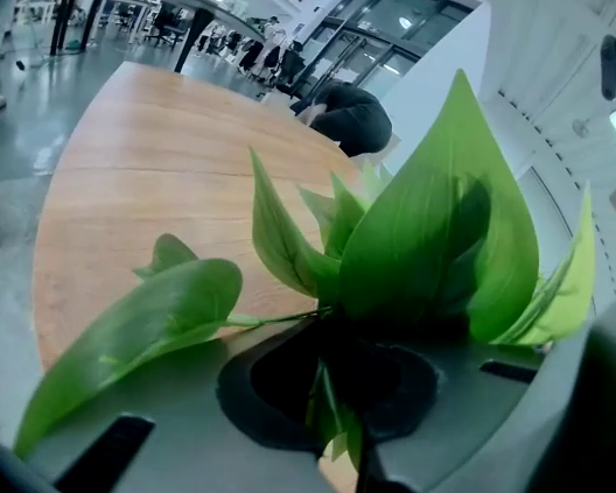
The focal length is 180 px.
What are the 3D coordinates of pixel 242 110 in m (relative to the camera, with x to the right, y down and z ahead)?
(-0.206, -0.404, 0.426)

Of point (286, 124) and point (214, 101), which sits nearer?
point (214, 101)

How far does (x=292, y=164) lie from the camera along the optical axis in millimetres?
398

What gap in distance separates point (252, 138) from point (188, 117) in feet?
0.48

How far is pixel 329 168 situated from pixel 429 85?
325.8 cm

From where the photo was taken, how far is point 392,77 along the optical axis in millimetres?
2329

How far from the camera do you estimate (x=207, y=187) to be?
20.5 centimetres

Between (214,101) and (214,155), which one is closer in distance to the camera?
(214,155)

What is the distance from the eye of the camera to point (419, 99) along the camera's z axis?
1.98 m

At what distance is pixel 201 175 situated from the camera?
0.686ft

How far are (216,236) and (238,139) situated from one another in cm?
25.5

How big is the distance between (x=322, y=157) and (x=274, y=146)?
24.7 cm

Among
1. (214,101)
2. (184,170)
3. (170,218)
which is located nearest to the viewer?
(170,218)

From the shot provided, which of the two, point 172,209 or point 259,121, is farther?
point 259,121

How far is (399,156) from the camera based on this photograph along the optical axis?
246.1cm

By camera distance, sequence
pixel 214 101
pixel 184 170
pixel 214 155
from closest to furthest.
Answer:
pixel 184 170
pixel 214 155
pixel 214 101

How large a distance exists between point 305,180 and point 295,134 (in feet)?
1.07

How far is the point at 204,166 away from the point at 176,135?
8.7 cm

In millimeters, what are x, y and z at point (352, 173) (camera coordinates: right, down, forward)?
(202, -334, 738)

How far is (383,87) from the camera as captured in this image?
2.50 m

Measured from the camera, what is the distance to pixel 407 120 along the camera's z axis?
220.7 cm

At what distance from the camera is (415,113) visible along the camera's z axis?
6.857 feet

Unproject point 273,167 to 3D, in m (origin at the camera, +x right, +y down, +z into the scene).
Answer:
(-0.072, -0.161, 0.335)
